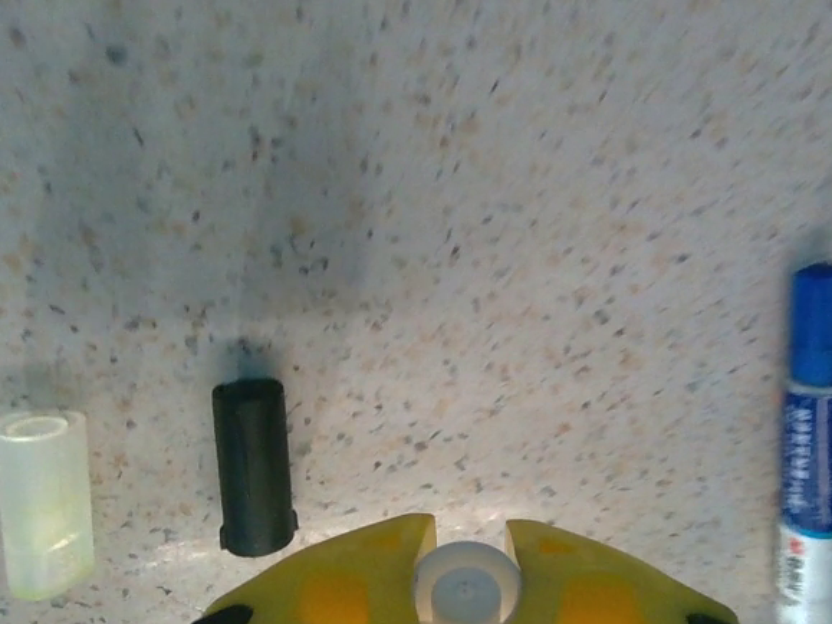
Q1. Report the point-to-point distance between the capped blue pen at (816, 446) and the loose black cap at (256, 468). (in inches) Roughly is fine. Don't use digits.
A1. Six inches.

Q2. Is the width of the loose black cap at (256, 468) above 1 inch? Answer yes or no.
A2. No.

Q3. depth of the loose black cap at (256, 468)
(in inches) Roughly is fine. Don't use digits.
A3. Five inches.

